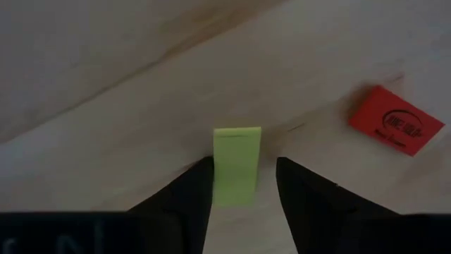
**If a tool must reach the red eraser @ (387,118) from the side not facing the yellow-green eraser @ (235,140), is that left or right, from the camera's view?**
Right.

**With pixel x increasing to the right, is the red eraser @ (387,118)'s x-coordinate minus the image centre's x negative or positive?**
Positive.

